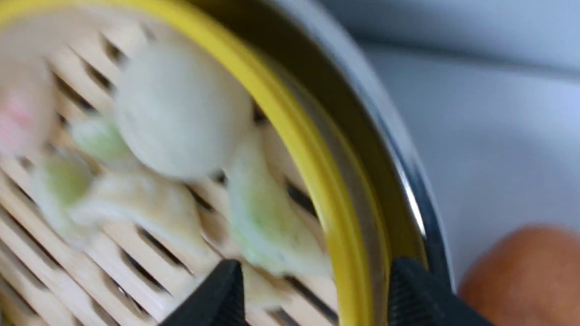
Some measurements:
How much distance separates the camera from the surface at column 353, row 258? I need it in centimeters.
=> Approx. 13 cm
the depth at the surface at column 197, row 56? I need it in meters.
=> Approx. 0.16 m
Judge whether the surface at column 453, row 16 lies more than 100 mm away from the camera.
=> Yes
